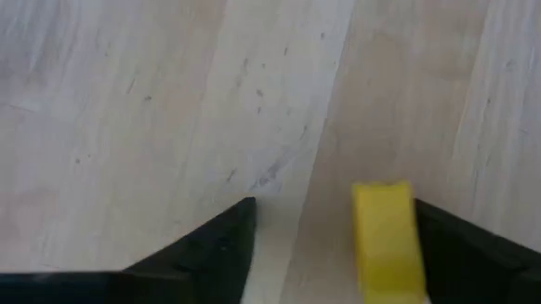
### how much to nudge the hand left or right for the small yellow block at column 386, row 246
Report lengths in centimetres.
right 1.4 centimetres

